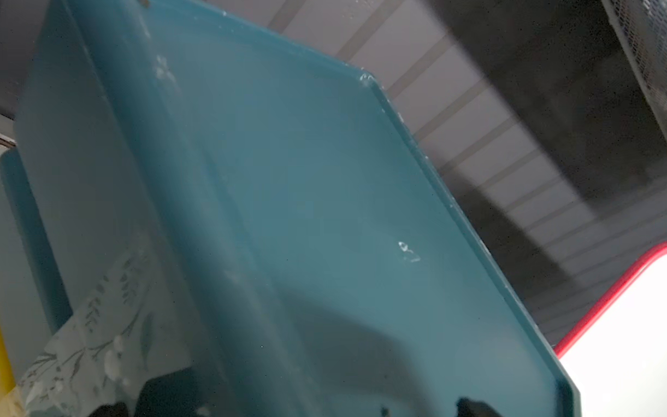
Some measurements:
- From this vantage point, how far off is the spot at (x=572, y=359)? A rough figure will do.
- 269mm.
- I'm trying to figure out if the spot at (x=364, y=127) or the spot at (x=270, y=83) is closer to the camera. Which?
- The spot at (x=270, y=83).
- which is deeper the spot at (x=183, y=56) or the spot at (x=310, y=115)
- The spot at (x=310, y=115).
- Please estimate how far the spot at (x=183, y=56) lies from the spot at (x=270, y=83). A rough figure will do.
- 37mm.
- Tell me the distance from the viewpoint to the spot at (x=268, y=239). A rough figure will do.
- 89mm.
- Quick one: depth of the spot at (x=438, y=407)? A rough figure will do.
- 106mm.
